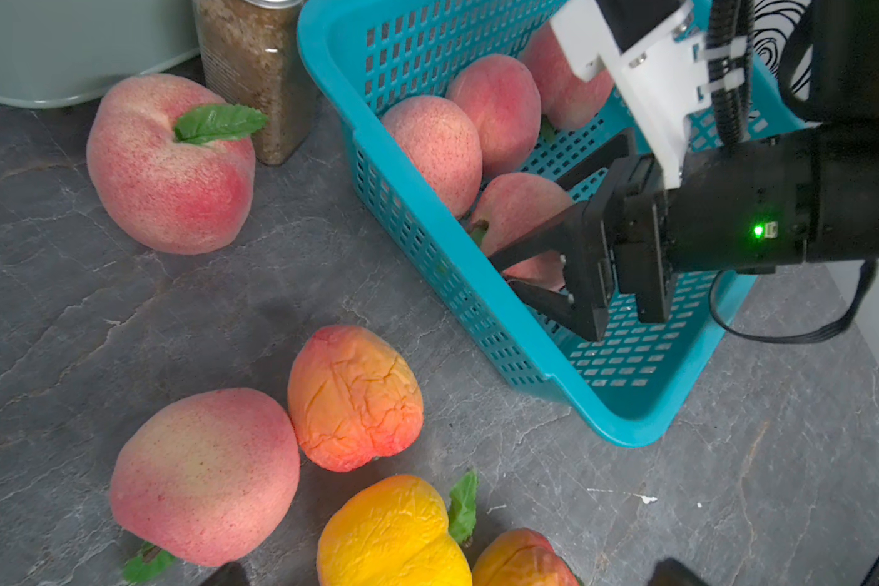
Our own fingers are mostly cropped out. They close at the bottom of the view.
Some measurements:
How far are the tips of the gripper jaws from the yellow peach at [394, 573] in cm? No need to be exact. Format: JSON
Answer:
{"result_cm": 10}
